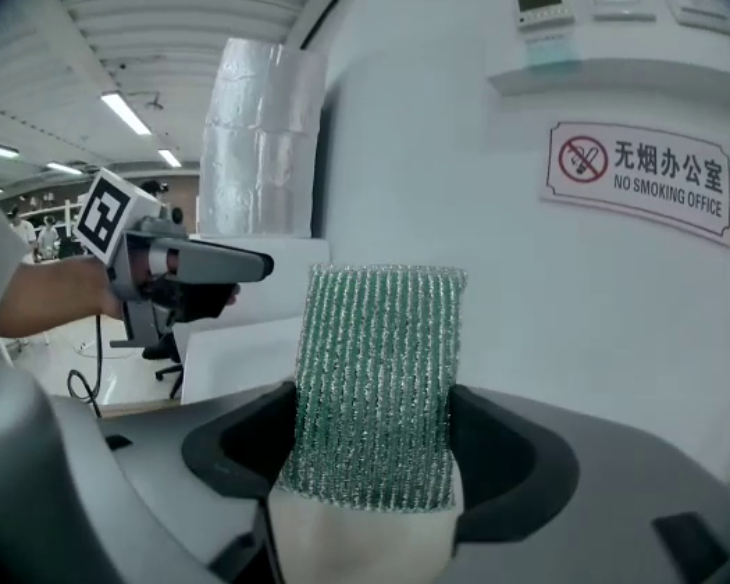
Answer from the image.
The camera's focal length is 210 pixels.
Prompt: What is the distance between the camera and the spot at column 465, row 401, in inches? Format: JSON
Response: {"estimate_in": 2.7}

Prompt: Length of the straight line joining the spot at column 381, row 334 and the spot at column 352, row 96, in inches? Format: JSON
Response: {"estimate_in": 31.2}

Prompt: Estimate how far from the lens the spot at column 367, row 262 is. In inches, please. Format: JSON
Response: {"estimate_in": 21.0}

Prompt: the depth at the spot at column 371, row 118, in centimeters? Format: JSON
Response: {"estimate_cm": 47.0}

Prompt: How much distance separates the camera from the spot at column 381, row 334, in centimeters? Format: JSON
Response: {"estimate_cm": 8.9}

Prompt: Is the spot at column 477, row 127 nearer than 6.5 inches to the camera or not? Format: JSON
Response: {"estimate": false}

